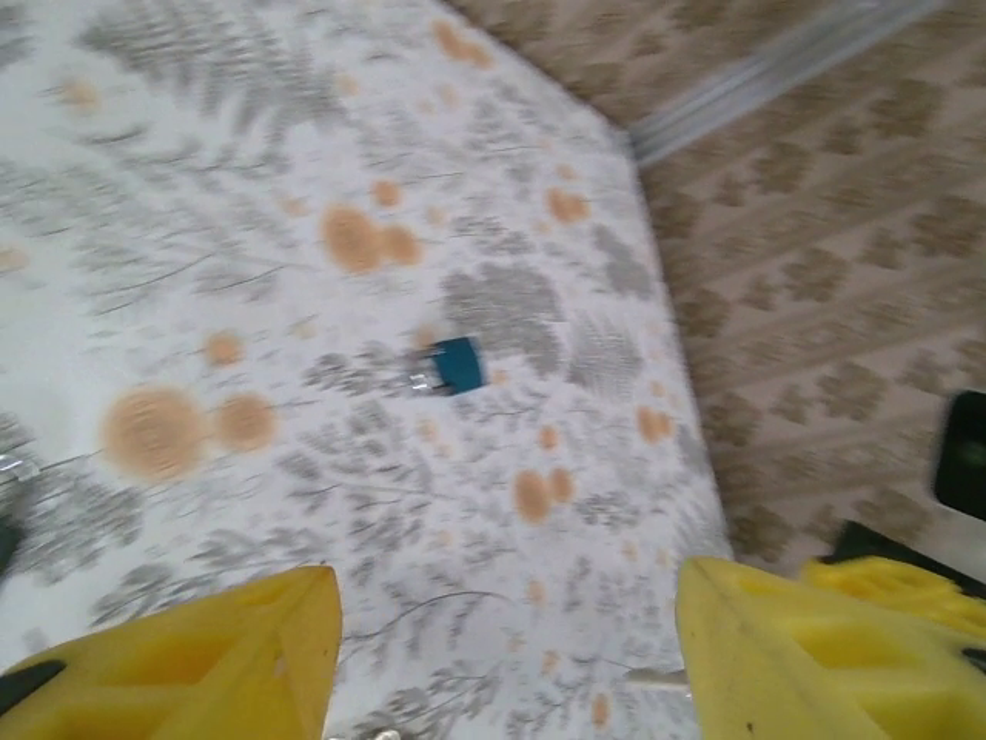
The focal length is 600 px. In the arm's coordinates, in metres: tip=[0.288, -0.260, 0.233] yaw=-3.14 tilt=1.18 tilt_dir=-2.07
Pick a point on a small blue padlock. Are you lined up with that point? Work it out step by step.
Small blue padlock: pixel (447, 369)
Spot straight below the gripper: (65, 654)
Error right in the image: about 0.164 m
Error up in the image: about 0.178 m
Image right, in the arm's axes = (cos(yaw), sin(yaw)) = (cos(-3.14), sin(-3.14)) = (-1.000, -0.002)
Image up, in the arm's axes = (-sin(yaw), cos(yaw)) = (0.002, -1.000)
Move = error right * image right + error up * image up = 0.164 * (-1.000, -0.002) + 0.178 * (0.002, -1.000) = (-0.164, -0.178) m
New position = tip + move = (0.288, -0.260) + (-0.164, -0.178) = (0.124, -0.438) m
Distance to move = sqrt((-0.164)^2 + (-0.178)^2) = 0.242 m
Lined up (within 0.02 m)? 0.242 >= 0.02, so no
